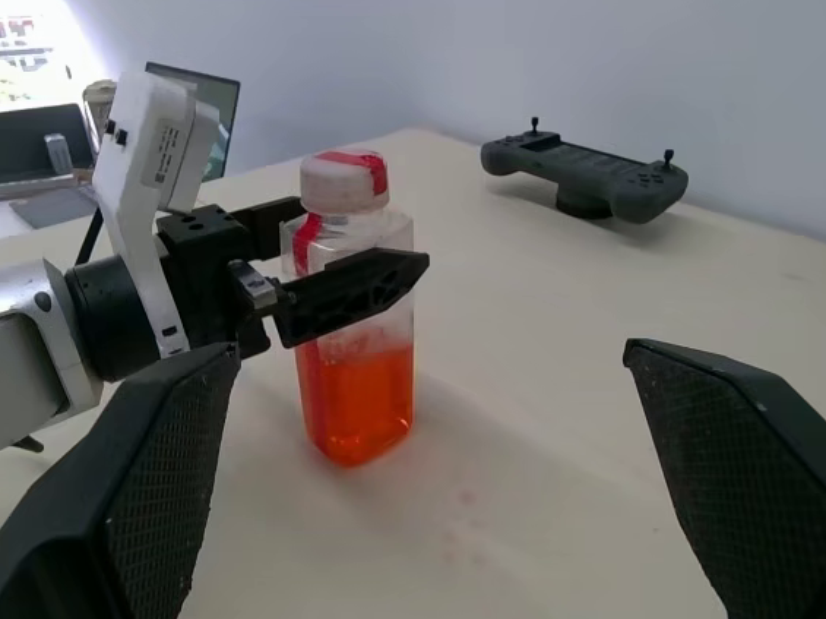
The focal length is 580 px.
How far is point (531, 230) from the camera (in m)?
0.564
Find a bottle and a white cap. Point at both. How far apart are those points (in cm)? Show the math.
Bottle: at (355, 370), depth ≈ 26.7 cm
White cap: at (342, 180), depth ≈ 23.0 cm
Difference across the image ≈ 8.0 cm
Depth difference = 26.7 - 23.0 = 3.7 cm
Straight-line distance = √(difference across the image² + depth difference²) = √(8.0² + 3.7²) = 8.8 cm
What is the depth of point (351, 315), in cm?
23.7
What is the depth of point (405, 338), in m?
0.277
